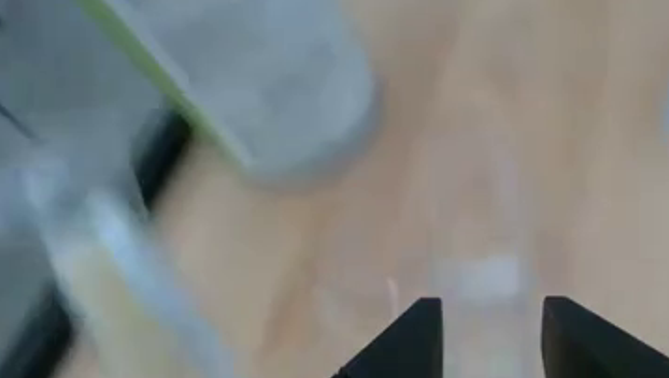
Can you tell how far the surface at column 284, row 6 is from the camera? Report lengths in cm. Roughly 28.6 cm
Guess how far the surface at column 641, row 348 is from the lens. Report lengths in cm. Roughly 7.6 cm
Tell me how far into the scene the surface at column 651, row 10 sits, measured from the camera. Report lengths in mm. Roughly 314 mm
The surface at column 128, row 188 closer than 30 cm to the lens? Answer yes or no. No
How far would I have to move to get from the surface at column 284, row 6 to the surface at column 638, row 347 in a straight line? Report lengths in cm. Roughly 24.2 cm
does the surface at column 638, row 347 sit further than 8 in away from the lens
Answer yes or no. No
